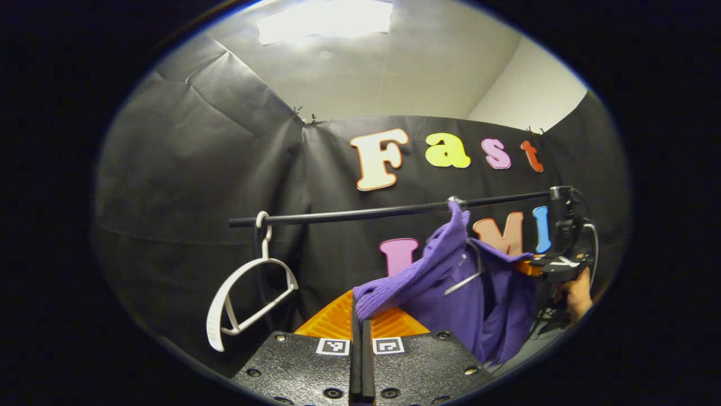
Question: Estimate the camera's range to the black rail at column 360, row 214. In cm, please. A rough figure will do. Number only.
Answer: 27

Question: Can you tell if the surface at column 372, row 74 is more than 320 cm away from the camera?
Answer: No.

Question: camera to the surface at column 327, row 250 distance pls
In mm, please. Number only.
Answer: 626

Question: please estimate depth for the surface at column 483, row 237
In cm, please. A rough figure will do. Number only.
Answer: 58

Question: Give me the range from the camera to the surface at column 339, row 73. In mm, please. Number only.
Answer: 1420

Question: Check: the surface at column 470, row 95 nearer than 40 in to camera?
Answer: No.

